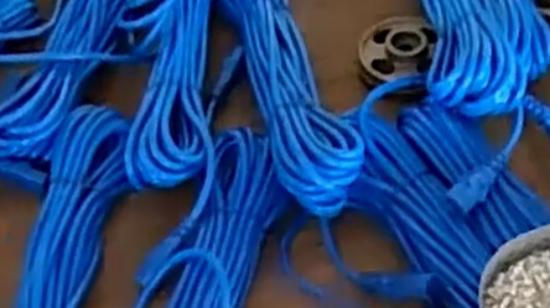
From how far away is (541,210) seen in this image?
0.725m

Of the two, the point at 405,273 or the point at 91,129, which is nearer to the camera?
the point at 405,273

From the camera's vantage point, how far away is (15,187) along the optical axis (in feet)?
2.849

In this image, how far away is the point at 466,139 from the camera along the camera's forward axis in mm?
777

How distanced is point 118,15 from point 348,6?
0.233 meters

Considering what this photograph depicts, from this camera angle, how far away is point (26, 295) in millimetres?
718

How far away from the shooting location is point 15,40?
37.53 inches

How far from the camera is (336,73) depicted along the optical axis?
0.977 m

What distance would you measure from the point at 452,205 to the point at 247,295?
6.97 inches

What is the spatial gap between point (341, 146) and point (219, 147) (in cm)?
11.7

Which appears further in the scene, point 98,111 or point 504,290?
point 98,111

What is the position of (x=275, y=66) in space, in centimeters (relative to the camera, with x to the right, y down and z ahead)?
(0.1, -7.9, 85.2)

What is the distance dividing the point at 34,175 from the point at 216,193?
0.183 meters

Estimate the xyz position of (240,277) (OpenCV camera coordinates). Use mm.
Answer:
(-27, 98, 743)

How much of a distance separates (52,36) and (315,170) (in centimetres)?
35.3

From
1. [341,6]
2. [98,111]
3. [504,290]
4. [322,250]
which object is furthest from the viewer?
[341,6]

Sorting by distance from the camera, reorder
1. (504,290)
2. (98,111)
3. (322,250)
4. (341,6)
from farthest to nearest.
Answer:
(341,6) > (98,111) > (322,250) > (504,290)

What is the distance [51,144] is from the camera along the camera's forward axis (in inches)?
33.76

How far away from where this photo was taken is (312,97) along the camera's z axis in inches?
32.10

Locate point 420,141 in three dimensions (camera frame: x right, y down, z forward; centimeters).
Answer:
(12.3, -1.0, 78.9)

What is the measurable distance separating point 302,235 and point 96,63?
0.285 metres

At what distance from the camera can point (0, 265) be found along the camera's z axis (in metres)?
0.858

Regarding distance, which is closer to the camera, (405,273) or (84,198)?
(405,273)
